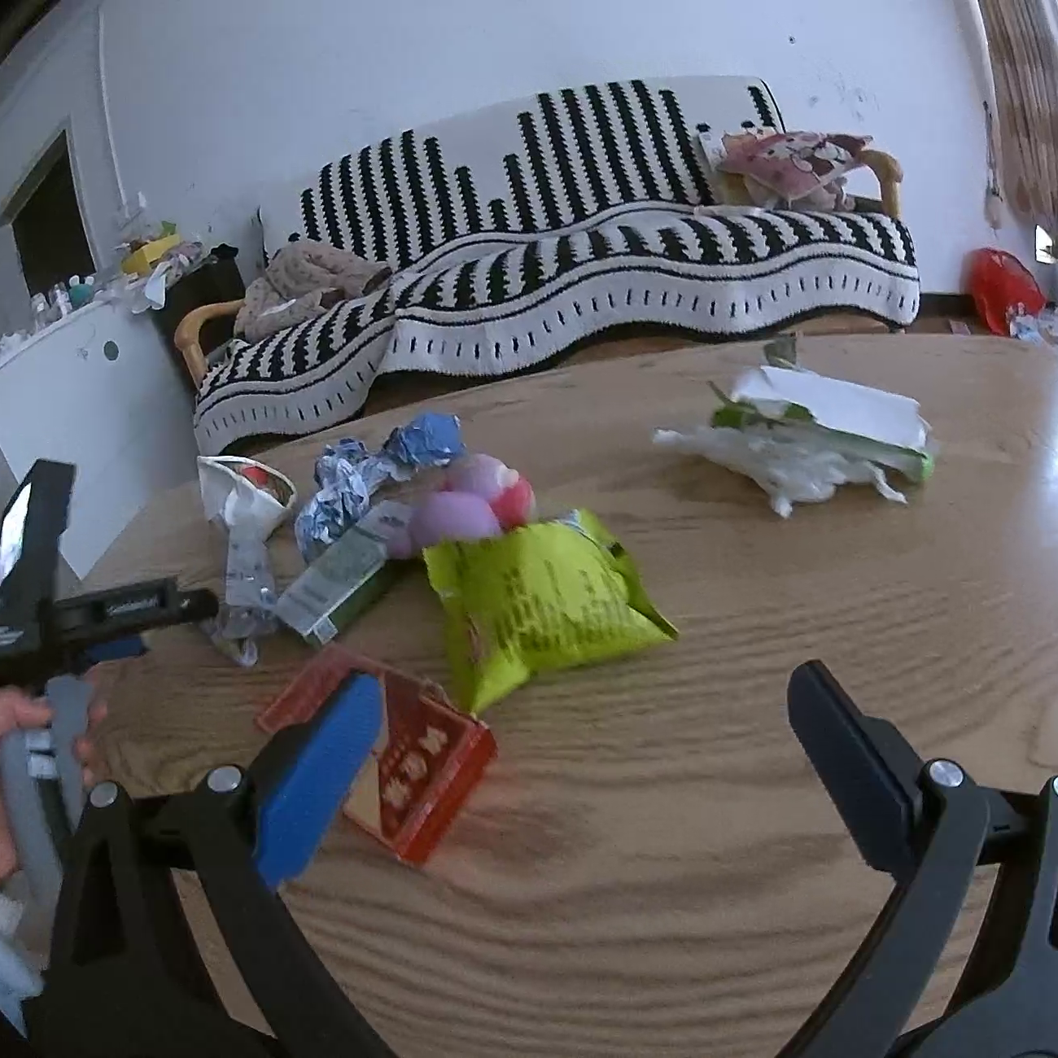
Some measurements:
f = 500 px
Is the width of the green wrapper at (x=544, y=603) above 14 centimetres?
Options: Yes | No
No
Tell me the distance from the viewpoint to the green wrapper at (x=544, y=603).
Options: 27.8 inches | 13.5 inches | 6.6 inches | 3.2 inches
6.6 inches
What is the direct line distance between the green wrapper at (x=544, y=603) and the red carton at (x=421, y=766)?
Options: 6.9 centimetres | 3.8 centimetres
6.9 centimetres
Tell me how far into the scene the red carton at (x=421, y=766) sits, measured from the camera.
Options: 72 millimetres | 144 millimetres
144 millimetres
